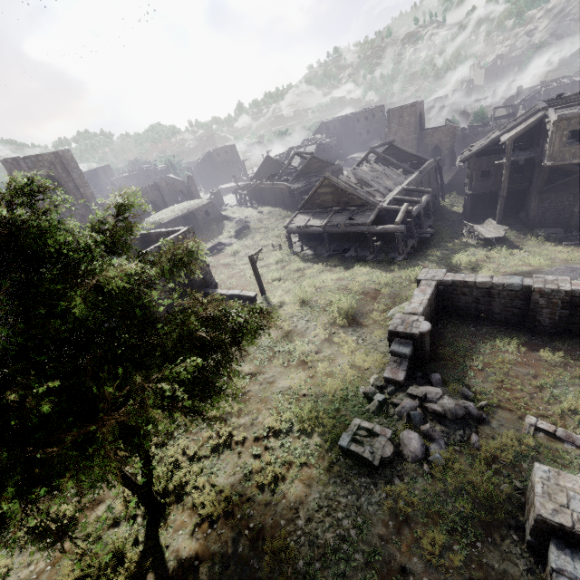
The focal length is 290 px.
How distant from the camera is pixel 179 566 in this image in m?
7.79

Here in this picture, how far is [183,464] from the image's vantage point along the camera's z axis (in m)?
10.5

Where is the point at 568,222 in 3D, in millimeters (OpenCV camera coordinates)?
(22552, -5464, 23469)

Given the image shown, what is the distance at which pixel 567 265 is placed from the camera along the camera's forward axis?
18.9 m

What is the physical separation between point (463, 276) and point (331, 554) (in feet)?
44.0

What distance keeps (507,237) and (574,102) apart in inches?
421

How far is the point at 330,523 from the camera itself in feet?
26.9

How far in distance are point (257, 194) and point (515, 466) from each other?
46.7m

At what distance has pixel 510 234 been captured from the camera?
24.1 meters

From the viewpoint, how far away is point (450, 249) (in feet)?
76.1

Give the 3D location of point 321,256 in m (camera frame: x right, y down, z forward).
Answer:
(2.95, -3.12, 27.34)

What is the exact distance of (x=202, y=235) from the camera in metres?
35.9

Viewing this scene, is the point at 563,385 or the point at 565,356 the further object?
the point at 565,356

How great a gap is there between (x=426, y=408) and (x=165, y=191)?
140ft

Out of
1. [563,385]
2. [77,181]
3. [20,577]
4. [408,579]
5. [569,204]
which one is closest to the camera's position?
[408,579]

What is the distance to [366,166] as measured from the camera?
1133 inches

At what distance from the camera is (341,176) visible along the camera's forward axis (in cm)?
2653

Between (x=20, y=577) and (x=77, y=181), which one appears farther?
(x=77, y=181)

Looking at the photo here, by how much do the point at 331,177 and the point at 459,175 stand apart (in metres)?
23.4

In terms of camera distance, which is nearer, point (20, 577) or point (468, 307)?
point (20, 577)

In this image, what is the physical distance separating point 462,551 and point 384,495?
6.84 ft

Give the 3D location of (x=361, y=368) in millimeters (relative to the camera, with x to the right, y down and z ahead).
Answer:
(3346, 3687, 13641)

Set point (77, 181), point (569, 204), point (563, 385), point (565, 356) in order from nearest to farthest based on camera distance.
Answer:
point (563, 385) < point (565, 356) < point (569, 204) < point (77, 181)
